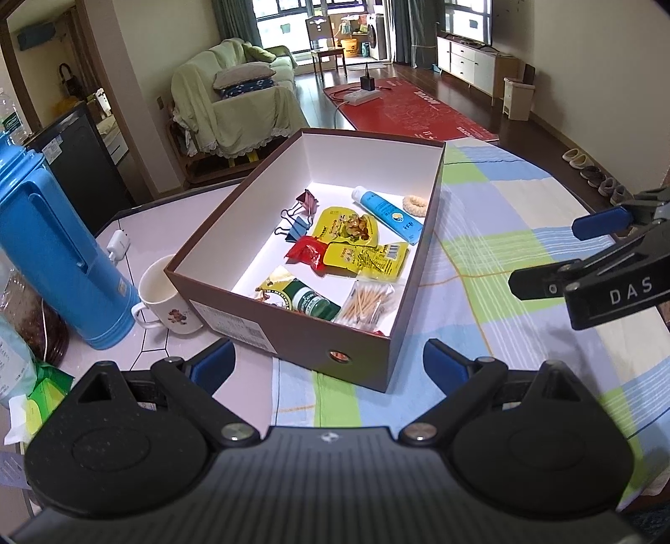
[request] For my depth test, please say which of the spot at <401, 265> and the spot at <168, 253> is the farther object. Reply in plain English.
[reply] Of the pair the spot at <401, 265> and the spot at <168, 253>, the one farther out is the spot at <168, 253>.
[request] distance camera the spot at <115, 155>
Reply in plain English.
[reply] Relative to the camera, the spot at <115, 155> sits at a depth of 2.77 m.
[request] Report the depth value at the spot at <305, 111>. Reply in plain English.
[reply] The z-distance from the camera to the spot at <305, 111> is 2.86 m.
